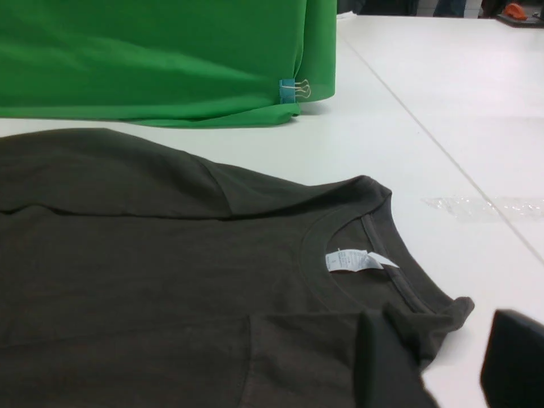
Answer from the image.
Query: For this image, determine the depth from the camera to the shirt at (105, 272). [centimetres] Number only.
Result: 39.7
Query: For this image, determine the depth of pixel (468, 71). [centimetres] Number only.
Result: 92.4
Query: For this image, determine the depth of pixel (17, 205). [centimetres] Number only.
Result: 46.4
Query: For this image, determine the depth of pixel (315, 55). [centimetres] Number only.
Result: 67.6
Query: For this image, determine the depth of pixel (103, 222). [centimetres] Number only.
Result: 45.4
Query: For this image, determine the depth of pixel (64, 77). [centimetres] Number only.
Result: 63.7
